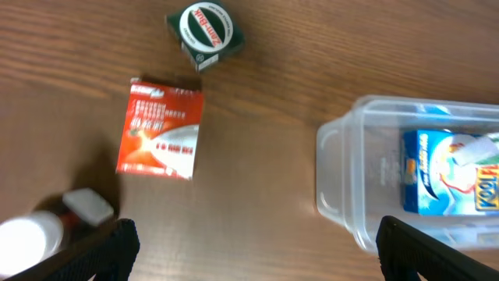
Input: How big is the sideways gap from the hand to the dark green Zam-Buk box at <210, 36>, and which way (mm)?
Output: To line the gripper up with the dark green Zam-Buk box at <210, 36>, it needs to move 43mm left.
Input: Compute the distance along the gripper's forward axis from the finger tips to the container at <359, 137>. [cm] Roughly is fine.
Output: Along where the gripper points, the separation between its tips and the container at <359, 137> is 12cm.
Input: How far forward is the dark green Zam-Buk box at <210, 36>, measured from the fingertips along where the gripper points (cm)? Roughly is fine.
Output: The approach-axis offset between the TCP and the dark green Zam-Buk box at <210, 36> is 21cm.
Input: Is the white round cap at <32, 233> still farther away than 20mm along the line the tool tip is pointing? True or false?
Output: true
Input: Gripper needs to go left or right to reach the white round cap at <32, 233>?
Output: From the hand's current position, the white round cap at <32, 233> is to the left.
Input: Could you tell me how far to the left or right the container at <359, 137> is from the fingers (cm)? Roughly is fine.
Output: Taken left-right from the claw, the container at <359, 137> is located 9cm right.
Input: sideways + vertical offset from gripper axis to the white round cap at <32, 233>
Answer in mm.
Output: To center the white round cap at <32, 233> on the tool axis, the gripper moves 130mm left and 43mm down.
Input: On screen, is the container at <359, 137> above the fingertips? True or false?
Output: True.
